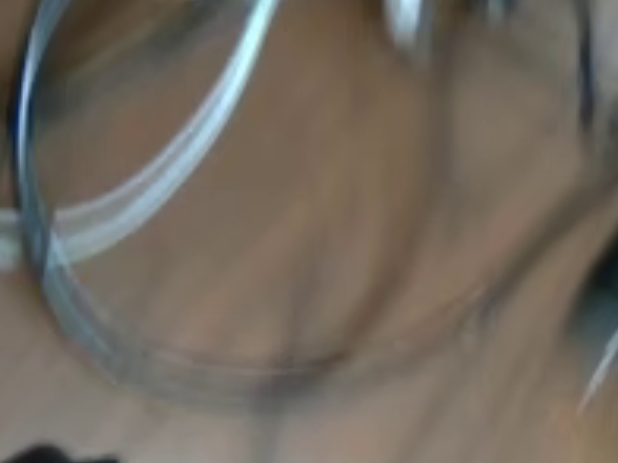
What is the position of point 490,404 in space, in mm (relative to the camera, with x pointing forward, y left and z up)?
(324, -58, -55)

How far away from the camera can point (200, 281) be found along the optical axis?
0.278m

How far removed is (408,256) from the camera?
0.315 m

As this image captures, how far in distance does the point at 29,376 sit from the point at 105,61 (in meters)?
0.079

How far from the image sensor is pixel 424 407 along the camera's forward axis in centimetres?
31.0

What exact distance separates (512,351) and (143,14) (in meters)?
0.155

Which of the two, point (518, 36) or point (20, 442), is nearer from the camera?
point (20, 442)

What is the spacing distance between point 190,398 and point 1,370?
46mm

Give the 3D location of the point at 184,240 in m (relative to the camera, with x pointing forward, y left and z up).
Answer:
(0.277, 0.031, -0.002)

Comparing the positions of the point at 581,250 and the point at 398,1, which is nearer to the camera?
the point at 398,1

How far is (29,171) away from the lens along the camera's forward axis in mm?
258

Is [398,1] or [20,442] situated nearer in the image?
[20,442]

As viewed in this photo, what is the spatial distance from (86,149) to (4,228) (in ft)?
0.091

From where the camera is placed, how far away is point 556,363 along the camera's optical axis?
1.121ft

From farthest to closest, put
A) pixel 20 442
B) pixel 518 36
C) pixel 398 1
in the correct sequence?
1. pixel 518 36
2. pixel 398 1
3. pixel 20 442

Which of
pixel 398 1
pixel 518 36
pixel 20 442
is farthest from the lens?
pixel 518 36

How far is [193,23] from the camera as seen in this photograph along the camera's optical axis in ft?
0.938

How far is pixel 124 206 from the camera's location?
10.60 inches

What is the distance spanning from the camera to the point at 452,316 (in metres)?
0.321

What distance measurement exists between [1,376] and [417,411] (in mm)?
119

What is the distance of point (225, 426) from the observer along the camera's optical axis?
27.6 cm

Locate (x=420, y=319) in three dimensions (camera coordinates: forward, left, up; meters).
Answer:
(0.314, -0.035, -0.027)

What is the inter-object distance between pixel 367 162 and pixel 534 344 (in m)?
0.086
